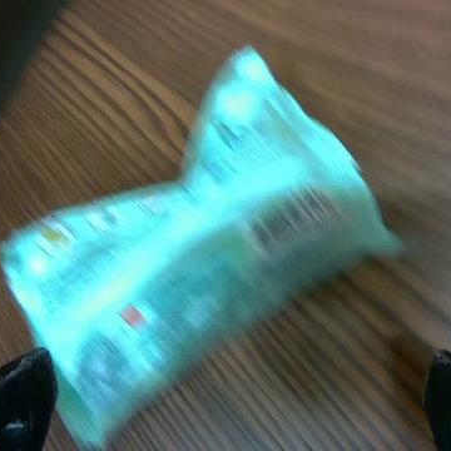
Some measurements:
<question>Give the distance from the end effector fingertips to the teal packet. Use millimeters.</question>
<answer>43 millimeters</answer>
